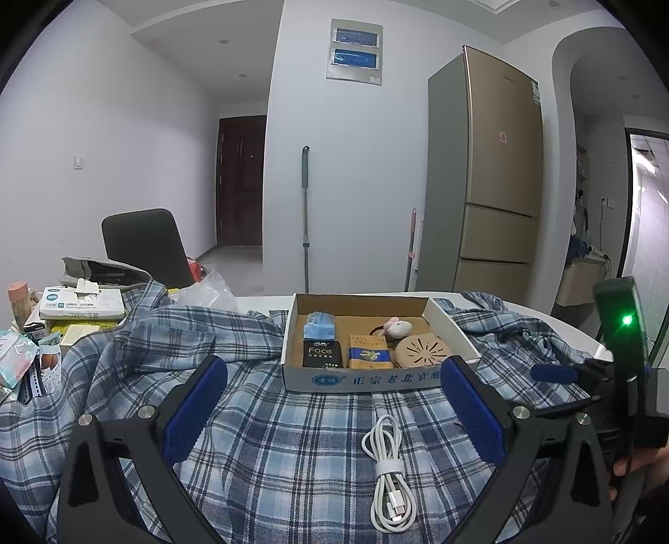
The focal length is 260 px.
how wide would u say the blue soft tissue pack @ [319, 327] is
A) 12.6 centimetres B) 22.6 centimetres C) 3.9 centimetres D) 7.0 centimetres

C)

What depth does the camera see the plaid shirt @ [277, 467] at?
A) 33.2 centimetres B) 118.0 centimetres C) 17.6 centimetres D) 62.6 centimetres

C)

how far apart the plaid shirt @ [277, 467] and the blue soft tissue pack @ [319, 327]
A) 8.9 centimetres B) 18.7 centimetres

B)

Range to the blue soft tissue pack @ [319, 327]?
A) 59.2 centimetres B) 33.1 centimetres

B)

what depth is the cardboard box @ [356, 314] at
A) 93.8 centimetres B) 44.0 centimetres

B)

